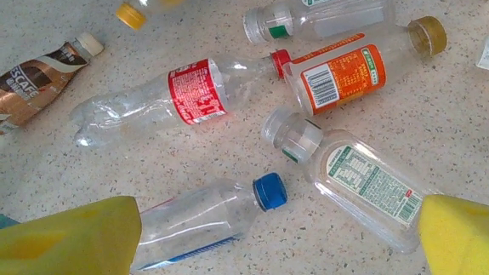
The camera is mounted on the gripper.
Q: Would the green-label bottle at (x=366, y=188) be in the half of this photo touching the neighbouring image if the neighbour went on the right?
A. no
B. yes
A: B.
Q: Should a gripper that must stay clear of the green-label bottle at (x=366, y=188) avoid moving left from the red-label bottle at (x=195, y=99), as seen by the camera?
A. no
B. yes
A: A.
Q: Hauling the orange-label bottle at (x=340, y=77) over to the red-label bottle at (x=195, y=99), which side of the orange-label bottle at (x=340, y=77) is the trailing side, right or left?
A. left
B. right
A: B.
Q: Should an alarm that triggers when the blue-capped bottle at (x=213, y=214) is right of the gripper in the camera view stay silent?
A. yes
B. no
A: A.
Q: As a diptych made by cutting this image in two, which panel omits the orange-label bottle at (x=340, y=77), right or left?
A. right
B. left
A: B.
